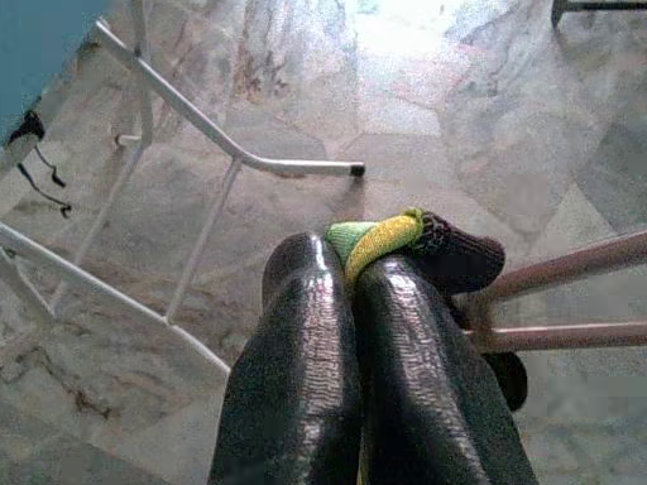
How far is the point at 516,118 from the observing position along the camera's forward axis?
0.99 metres

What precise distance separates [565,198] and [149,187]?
0.80 m

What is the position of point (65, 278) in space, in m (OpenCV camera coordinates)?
(-0.332, 0.046, 0.650)

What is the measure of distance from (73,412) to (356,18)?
103.9cm

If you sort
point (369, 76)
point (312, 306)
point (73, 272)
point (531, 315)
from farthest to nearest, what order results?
point (369, 76)
point (531, 315)
point (73, 272)
point (312, 306)

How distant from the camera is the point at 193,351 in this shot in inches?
30.05

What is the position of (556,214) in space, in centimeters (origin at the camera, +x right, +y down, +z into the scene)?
(39.3, -4.9, 87.5)

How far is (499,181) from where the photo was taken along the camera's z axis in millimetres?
924

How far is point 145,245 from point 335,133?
1.444 feet

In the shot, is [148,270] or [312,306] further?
[148,270]

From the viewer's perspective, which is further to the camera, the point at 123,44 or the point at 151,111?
the point at 151,111

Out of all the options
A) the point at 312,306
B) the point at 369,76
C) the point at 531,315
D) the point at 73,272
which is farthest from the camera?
the point at 369,76

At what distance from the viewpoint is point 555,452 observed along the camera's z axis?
2.324 feet

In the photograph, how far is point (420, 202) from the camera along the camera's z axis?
3.049 ft

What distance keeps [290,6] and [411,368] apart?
139.3 centimetres

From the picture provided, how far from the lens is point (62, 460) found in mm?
829

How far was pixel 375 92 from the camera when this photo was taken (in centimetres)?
109.0

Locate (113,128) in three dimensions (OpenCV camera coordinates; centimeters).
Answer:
(-49.7, -27.1, 119.3)

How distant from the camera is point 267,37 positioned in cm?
125.9

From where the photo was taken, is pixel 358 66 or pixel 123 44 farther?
pixel 358 66

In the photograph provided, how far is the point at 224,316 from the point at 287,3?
0.87 m

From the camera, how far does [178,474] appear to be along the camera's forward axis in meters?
0.79

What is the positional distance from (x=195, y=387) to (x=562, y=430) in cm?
55.3
